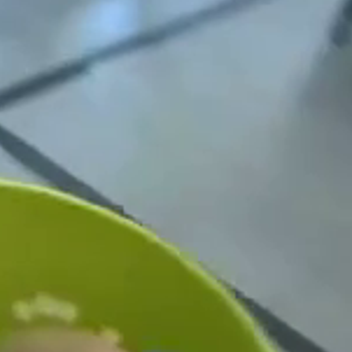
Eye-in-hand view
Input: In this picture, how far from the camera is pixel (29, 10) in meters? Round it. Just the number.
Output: 2.7
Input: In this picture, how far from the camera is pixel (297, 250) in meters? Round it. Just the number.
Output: 2.0
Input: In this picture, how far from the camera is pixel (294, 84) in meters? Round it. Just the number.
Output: 2.7
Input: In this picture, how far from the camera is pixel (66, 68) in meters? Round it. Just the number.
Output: 2.4
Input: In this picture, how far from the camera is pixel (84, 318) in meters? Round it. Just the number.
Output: 0.2
